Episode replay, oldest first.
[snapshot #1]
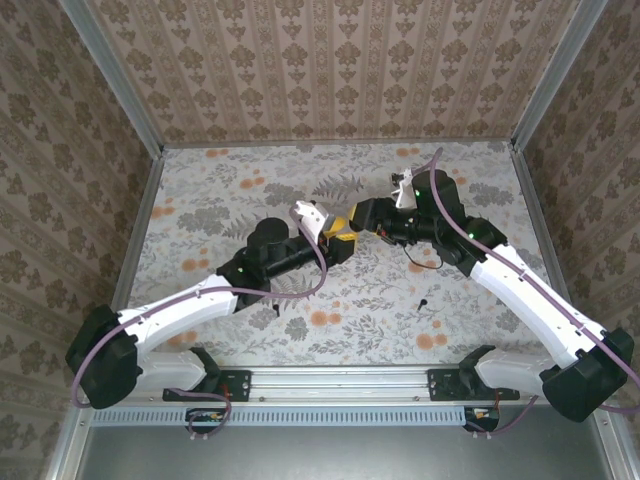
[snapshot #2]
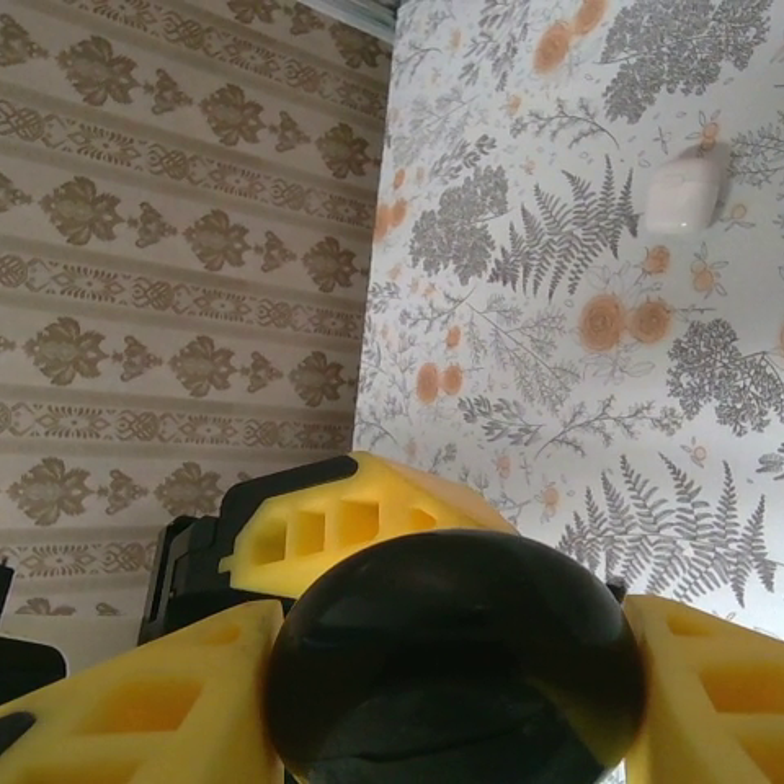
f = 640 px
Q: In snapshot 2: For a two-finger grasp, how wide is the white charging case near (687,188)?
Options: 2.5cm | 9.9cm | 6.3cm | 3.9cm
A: 3.9cm
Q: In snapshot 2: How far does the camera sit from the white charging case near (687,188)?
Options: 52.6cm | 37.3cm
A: 37.3cm
